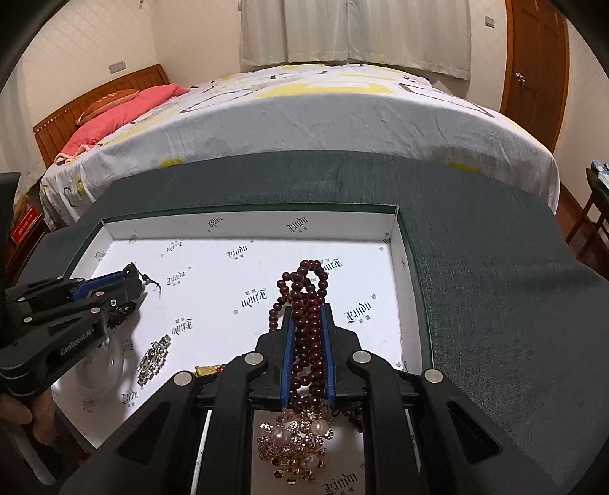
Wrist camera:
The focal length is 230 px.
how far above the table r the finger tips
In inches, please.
0.6 inches
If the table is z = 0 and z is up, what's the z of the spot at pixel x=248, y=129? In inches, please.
0.6 inches
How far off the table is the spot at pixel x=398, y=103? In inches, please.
2.4 inches
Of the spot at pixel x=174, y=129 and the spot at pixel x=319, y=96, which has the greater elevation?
the spot at pixel x=319, y=96
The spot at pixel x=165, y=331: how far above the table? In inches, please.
0.0 inches
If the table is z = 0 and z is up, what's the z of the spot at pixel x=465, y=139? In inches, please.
1.0 inches
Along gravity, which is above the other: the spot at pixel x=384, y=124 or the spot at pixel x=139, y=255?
the spot at pixel x=384, y=124
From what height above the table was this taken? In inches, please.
5.4 inches
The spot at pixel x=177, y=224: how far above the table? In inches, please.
0.7 inches
